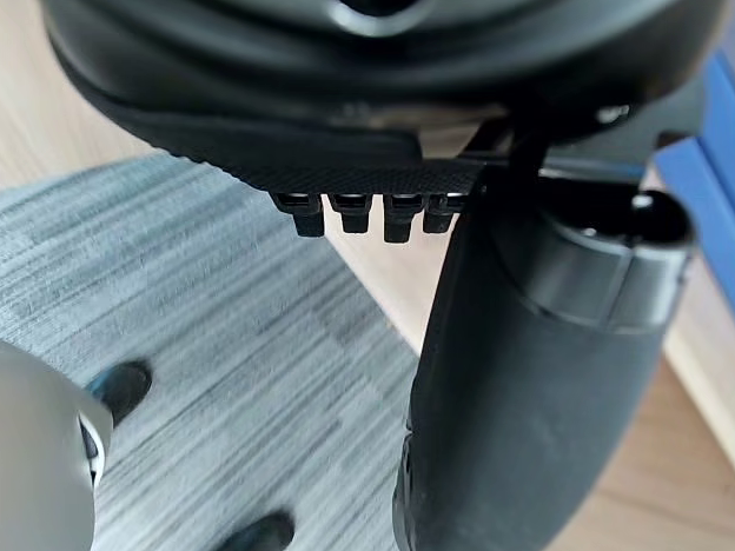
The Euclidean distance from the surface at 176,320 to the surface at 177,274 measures 2.9 inches.
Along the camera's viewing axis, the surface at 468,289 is 2.0 inches out.
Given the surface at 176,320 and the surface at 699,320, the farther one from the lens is the surface at 176,320.
